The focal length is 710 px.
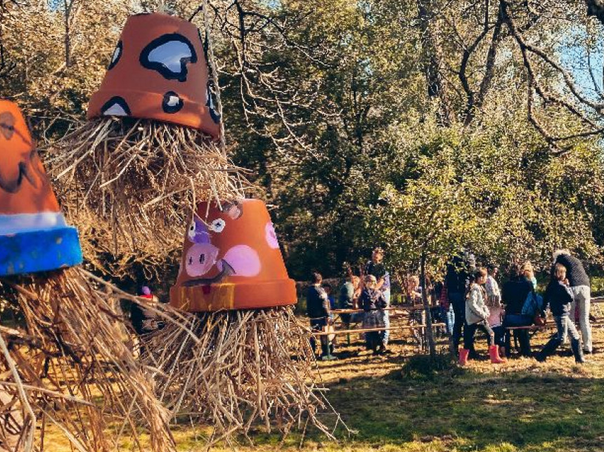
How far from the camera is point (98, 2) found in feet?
40.3

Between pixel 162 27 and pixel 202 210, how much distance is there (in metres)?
0.60

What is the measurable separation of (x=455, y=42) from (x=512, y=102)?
3083mm

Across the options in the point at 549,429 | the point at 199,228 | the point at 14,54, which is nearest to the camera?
the point at 199,228

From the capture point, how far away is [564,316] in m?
10.1

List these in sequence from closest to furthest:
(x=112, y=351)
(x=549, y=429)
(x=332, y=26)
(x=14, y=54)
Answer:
(x=112, y=351) < (x=549, y=429) < (x=14, y=54) < (x=332, y=26)

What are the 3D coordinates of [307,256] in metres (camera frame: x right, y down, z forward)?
(0.17, 0.85, 19.60)

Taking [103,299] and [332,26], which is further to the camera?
[332,26]

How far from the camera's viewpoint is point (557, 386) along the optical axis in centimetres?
860

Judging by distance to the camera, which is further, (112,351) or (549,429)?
(549,429)

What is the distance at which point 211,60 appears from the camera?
9.31ft

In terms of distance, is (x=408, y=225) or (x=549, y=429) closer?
(x=549, y=429)

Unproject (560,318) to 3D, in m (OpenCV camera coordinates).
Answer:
(3.78, 1.35, 10.10)

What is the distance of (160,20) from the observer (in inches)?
92.4

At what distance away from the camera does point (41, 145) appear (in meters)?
2.19

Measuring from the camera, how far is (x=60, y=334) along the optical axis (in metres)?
1.58

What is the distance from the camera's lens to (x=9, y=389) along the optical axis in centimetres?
148

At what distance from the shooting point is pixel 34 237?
4.87ft

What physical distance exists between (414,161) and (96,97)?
9500mm

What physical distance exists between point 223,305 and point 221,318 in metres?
0.07

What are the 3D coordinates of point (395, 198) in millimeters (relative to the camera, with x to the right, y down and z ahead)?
(1396, -411, 10487)

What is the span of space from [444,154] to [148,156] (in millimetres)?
9381

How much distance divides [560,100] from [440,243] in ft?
21.1
